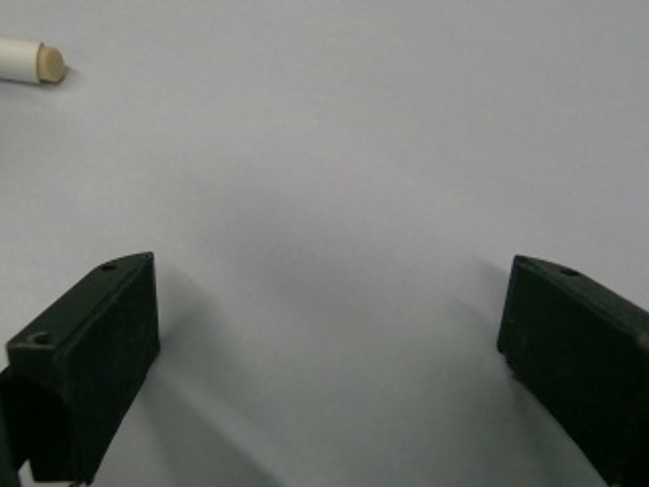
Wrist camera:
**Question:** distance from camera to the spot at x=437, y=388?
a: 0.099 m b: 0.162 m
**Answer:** a

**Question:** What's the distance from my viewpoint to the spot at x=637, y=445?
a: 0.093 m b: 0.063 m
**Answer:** b

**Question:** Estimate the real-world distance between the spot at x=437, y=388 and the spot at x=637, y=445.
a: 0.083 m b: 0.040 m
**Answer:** b

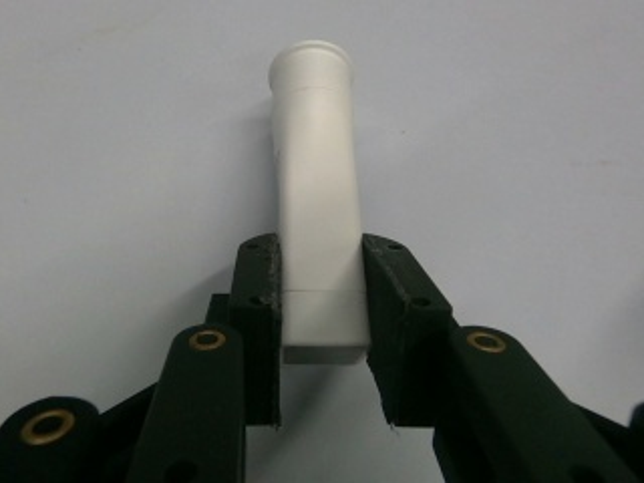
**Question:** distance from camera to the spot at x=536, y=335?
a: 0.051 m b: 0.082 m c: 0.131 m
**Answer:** c

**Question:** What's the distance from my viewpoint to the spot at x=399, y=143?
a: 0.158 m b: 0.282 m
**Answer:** a

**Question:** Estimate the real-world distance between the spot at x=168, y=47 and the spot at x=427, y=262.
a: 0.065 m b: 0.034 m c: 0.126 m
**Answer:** c

